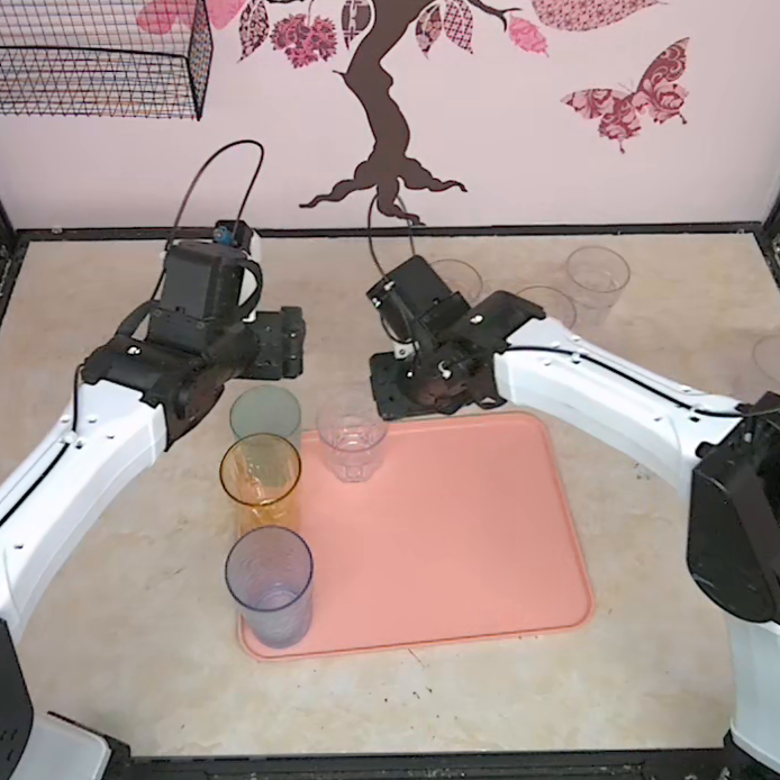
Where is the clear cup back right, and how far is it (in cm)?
(591, 280), 112.7 cm
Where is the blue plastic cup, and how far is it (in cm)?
(270, 568), 80.3 cm
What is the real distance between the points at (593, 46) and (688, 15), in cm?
11.9
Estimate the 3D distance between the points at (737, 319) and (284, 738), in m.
0.80
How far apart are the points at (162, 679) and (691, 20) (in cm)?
101.0
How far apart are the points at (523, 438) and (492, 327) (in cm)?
39.6
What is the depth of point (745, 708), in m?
0.64
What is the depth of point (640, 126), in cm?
116.4
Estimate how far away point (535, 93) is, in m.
1.11
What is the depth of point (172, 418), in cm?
58.7
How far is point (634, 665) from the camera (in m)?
0.85
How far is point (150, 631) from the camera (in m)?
0.87
